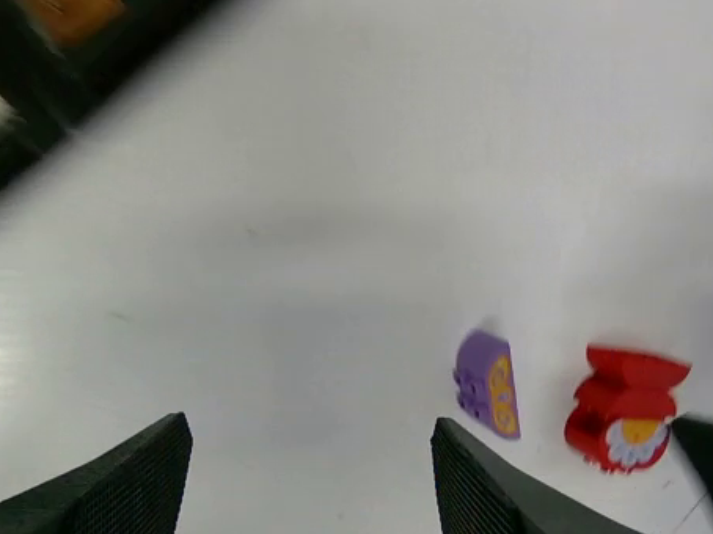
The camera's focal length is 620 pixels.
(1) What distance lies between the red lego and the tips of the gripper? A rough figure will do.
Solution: About 12 inches
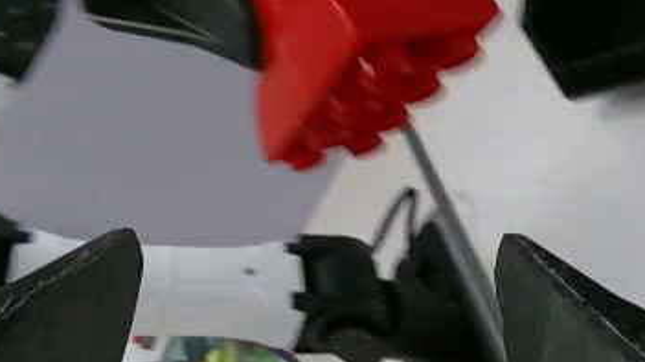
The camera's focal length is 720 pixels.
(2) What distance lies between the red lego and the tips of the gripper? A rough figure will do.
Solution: About 2 inches
